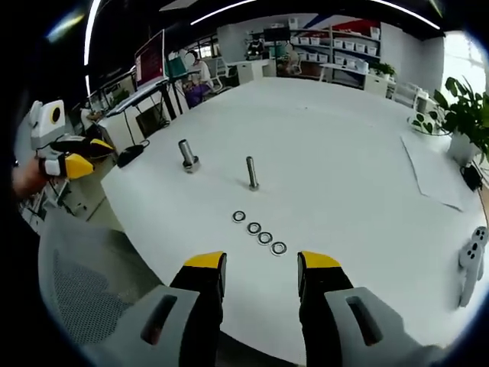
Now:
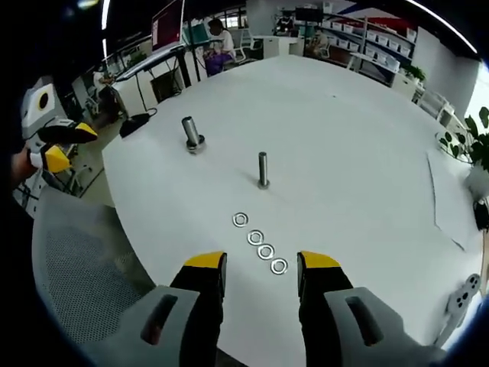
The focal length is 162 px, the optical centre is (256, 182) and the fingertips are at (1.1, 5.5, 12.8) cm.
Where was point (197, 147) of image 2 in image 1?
[193, 166]
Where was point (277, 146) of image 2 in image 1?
[262, 155]
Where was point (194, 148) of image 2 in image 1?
[190, 167]
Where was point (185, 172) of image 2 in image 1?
[183, 189]
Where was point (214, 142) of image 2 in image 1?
[206, 161]
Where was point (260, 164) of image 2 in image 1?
[249, 168]
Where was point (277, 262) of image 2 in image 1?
[276, 246]
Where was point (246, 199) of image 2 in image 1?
[240, 200]
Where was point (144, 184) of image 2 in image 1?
[147, 203]
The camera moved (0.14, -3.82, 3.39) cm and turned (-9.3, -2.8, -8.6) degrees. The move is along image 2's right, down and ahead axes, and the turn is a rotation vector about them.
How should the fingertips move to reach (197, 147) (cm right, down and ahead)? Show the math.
Match in image 1: (193, 166)
Lens distortion: small
Corrected for the turn = (193, 166) rotated by (9.3, 2.8, 8.6) degrees = (205, 130)
Parallax in y = 130 - 147 = -17 px
Pixels from centre = 130 - 182 = -52 px
Depth = (focal length × move down - pixels from centre × move ahead) / parallax = (162 × (-3.82) - (-52) × 3.39) / (-17) = (-618.84 - (-176.28)) / (-17) = -442.56 / (-17) = 26.0 cm
Right of the camera ≈ -10.1 cm
Down from the camera ≈ -6.1 cm
From the fingertips = (right, down, depth) - fingertips = (-10.1, -6.1, 26.0) - (1.1, 5.5, 12.8) = (-11.2, -11.6, 13.2) cm
Between the fingers? no
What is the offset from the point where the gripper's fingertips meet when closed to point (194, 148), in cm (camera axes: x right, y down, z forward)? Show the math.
Match in image 1: (190, 167)
Lens distortion: small
Corrected for the turn = (190, 167) rotated by (9.3, 2.8, 8.6) degrees = (202, 131)
Parallax in y = 131 - 148 = -17 px
Pixels from centre = 131 - 182 = -51 px
Depth = (focal length × move down - pixels from centre × move ahead) / parallax = (162 × (-3.82) - (-51) × 3.39) / (-17) = (-618.84 - (-172.89)) / (-17) = -445.95 / (-17) = 26.2 cm
Right of the camera ≈ -10.7 cm
Down from the camera ≈ -5.9 cm
From the fingertips = (right, down, depth) - fingertips = (-10.7, -5.9, 26.2) - (1.1, 5.5, 12.8) = (-11.8, -11.4, 13.4) cm
Between the fingers? no
